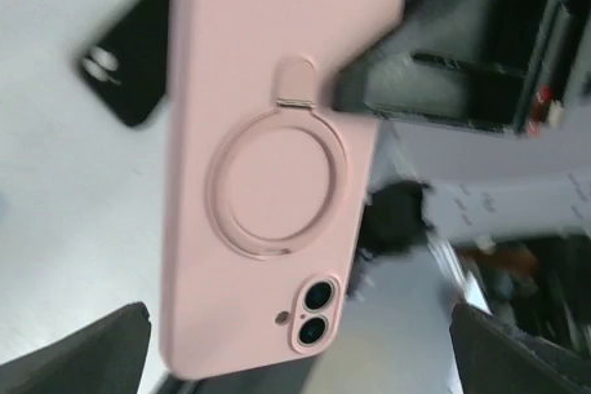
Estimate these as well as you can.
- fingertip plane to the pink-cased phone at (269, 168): 0.060 m.
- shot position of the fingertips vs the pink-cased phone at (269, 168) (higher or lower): Lower.
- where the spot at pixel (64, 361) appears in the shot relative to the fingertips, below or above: Below.
